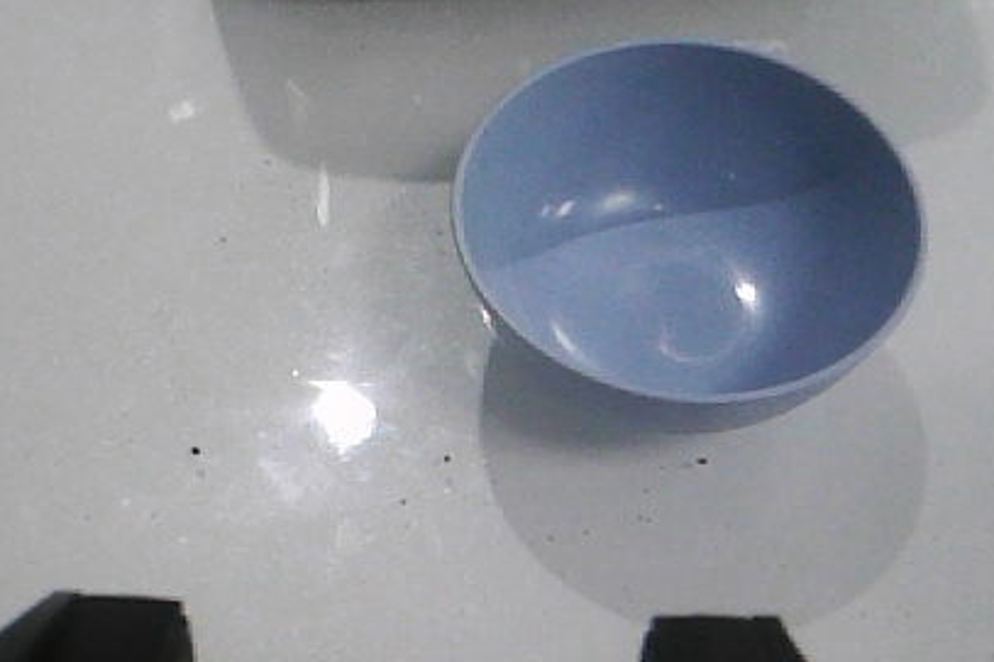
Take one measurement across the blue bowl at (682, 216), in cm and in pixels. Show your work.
Actual span ≈ 13.4 cm
Edges: (468, 148), (910, 295)
Apparent span = √((910 - 468)² + (295 - 148)²) = 466 px
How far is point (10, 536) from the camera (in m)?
0.359
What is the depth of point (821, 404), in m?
0.376
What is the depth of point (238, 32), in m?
0.468
